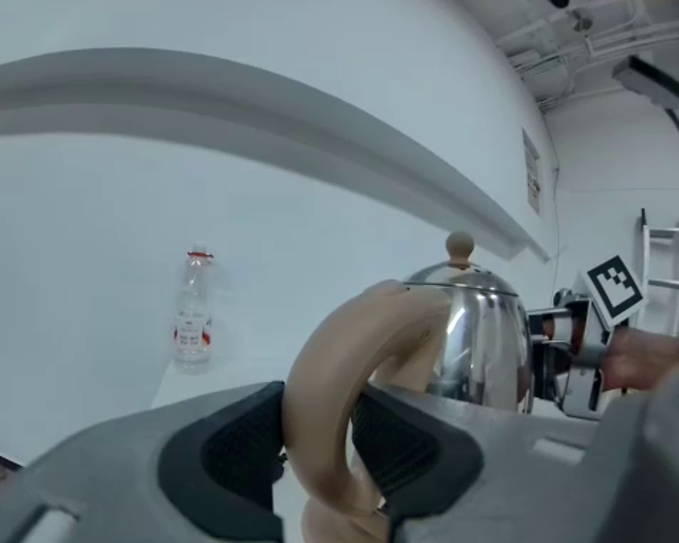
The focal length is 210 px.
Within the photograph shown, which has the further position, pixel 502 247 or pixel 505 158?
pixel 502 247

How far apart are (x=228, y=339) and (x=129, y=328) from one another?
0.275m

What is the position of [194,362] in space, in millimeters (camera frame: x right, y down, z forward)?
(-344, 218, 422)

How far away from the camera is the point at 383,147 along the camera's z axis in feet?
2.121

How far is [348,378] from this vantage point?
9.1 cm

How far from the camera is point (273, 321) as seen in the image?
0.586 metres

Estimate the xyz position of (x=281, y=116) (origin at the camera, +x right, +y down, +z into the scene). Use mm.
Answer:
(-159, -455, 537)

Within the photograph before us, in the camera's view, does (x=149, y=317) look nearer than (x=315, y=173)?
Yes

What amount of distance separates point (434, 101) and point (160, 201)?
90.0 cm

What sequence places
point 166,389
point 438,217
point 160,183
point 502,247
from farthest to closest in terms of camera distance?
point 502,247 → point 438,217 → point 160,183 → point 166,389

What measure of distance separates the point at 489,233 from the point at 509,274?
1.393ft

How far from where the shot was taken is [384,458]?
0.251 ft

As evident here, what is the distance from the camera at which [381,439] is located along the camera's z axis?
7.9 centimetres

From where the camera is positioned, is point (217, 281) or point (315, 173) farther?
point (315, 173)

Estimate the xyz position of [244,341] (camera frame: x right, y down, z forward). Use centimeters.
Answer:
(-26.5, 19.6, 55.0)

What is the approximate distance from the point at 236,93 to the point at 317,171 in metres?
0.318

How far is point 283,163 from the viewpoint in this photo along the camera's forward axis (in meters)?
0.571

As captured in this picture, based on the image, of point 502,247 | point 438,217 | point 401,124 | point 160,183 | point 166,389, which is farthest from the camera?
point 502,247

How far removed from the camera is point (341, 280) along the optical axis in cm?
68.2

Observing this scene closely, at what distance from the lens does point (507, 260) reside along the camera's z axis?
1.271 m

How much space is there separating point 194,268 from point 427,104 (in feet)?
2.840

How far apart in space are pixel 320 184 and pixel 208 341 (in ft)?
1.757

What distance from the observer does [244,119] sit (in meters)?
0.506
